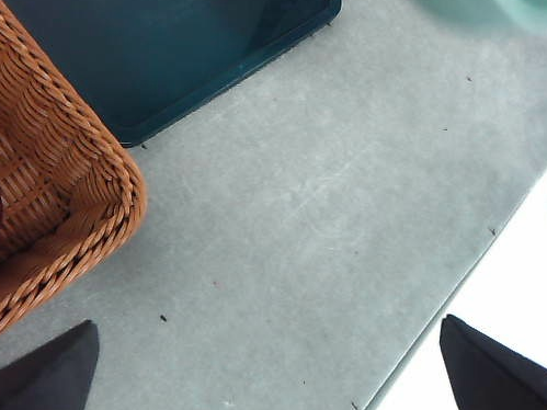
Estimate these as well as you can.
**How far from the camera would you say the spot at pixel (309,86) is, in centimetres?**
43.5 cm

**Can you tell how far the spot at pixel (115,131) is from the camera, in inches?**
13.8 in

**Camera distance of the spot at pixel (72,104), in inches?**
11.2 in

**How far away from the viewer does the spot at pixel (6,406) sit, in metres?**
0.086 m

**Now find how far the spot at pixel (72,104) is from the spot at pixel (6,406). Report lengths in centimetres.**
23.0 cm

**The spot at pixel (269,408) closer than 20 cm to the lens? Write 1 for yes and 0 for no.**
0

